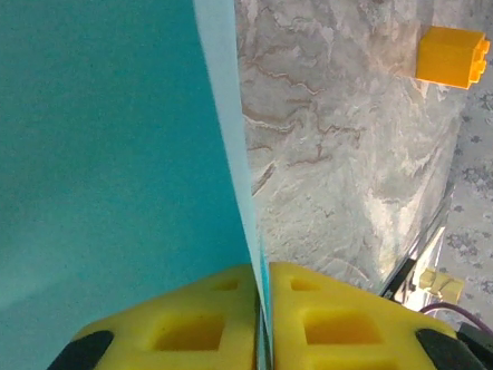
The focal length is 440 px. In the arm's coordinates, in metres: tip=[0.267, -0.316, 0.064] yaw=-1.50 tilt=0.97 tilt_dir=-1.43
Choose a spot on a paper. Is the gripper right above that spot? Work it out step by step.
Paper: at (61, 110)
Where the gripper would land: (119, 216)
Offset right in the picture ≈ -0.011 m
Offset up in the picture ≈ 0.034 m
Picture right, in the arm's axes = (cos(yaw), sin(yaw)) = (cos(-1.50), sin(-1.50)) = (0.071, -0.997)
Picture up, in the arm's axes = (-sin(yaw), cos(yaw)) = (0.997, 0.071)
Move = offset right * picture right + offset up * picture up = -0.011 * (0.071, -0.997) + 0.034 * (0.997, 0.071) = (0.033, 0.013) m
Target = tip + move = (0.267, -0.316) + (0.033, 0.013) = (0.300, -0.303) m
Length of the move = sqrt(0.033^2 + 0.013^2) = 0.035 m
Lined up (within 0.02 m)? 0.035 >= 0.02, so no
